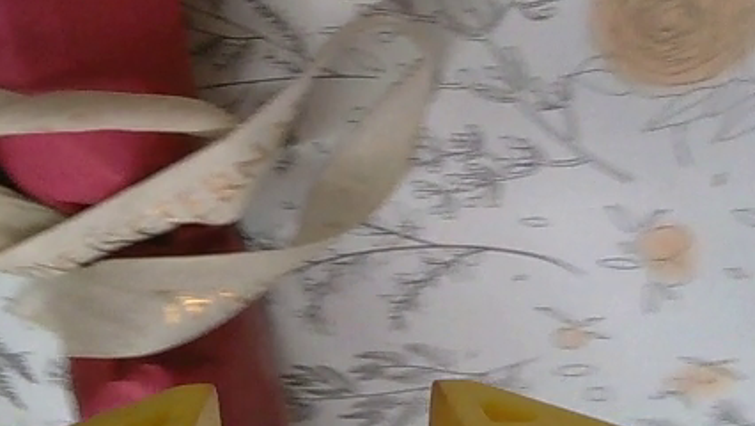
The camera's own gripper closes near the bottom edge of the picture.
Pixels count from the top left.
Prompt: does the gripper's pointing line pass within 4 cm of the beige ribbon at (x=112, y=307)
Options: Yes | No
Response: No

Prompt: What distance is the beige ribbon from the camera at?
Options: 18.3 cm | 95.6 cm | 31.8 cm | 55.1 cm
Response: 18.3 cm

